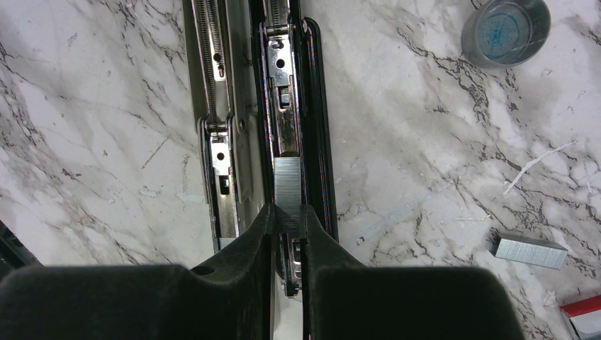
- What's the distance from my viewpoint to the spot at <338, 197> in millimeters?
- Close to 184 mm.
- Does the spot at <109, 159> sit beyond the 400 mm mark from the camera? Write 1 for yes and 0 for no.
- 0
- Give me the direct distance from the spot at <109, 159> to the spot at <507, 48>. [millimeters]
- ~240 mm
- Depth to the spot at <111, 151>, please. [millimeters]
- 200 mm from the camera.
